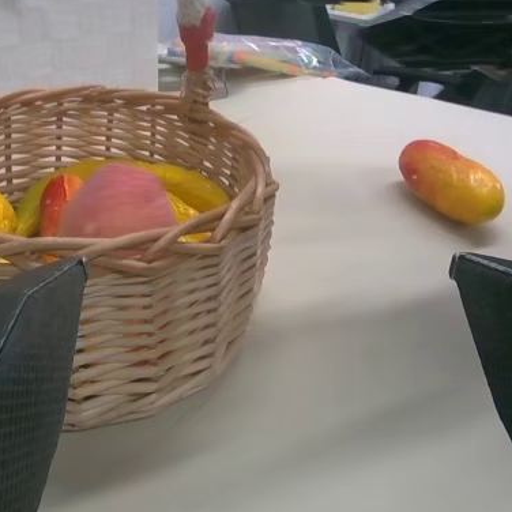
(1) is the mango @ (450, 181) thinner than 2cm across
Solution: no
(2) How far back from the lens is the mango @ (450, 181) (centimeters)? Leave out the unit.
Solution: 42.4
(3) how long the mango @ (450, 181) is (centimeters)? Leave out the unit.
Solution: 9.1
